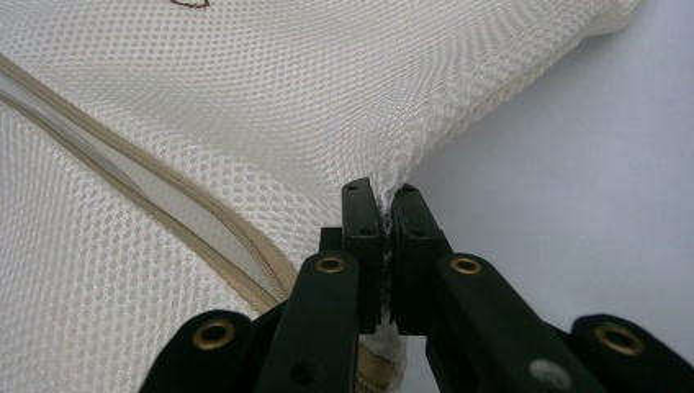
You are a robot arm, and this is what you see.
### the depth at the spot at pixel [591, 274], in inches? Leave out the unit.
5.5

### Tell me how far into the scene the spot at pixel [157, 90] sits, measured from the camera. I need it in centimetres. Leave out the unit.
17.5

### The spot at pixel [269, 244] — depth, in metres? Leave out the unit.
0.106

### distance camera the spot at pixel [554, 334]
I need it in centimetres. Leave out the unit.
5.1

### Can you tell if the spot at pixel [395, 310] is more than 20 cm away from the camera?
No.

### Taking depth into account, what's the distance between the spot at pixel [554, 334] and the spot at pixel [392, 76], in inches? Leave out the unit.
5.7

